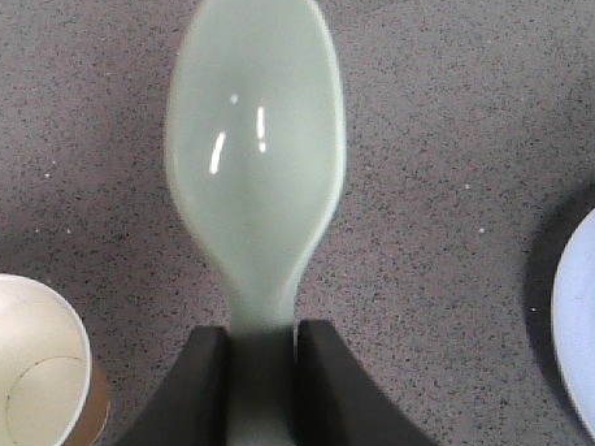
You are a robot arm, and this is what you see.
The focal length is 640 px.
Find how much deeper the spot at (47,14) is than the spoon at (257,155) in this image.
14.3 inches
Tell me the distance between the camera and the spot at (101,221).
16.8 inches
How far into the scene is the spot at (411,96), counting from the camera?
18.9 inches
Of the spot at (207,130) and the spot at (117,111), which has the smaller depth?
the spot at (207,130)
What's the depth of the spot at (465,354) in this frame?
16.2 inches
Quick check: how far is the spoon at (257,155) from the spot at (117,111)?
14.3 inches
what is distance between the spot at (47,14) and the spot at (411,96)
11.2 inches
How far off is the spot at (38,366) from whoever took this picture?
15.1 inches
